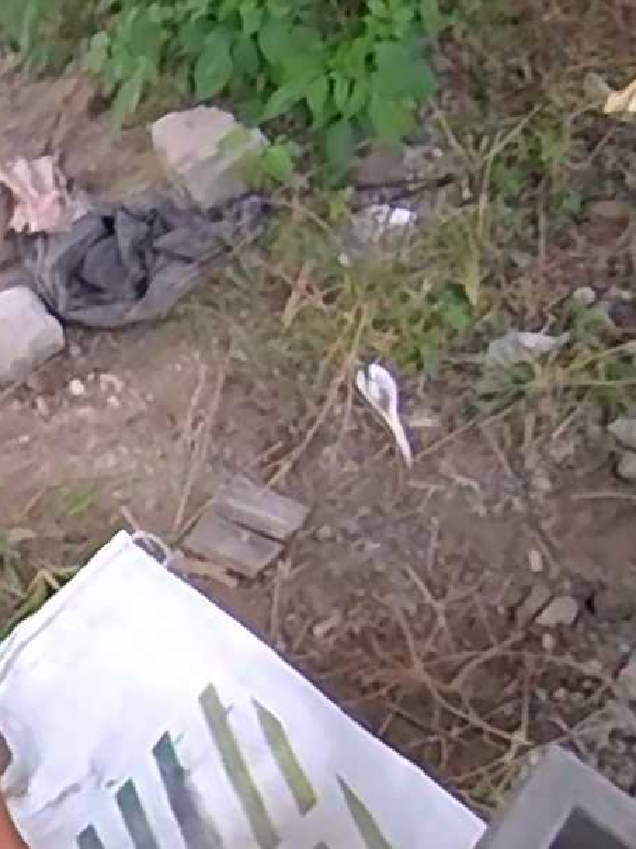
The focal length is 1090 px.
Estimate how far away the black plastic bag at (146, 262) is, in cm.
110.8
